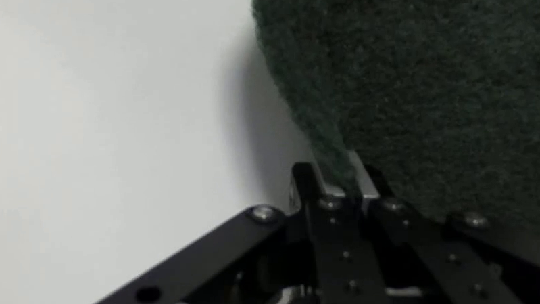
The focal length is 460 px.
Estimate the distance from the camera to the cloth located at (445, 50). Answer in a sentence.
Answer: It's about 158 mm away.
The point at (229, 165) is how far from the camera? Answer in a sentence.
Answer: The camera is 171 mm from the point at (229, 165).
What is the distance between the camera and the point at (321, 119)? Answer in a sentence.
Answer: The point at (321, 119) sits about 151 mm away.
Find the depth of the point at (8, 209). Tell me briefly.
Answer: Roughly 166 mm from the viewpoint.
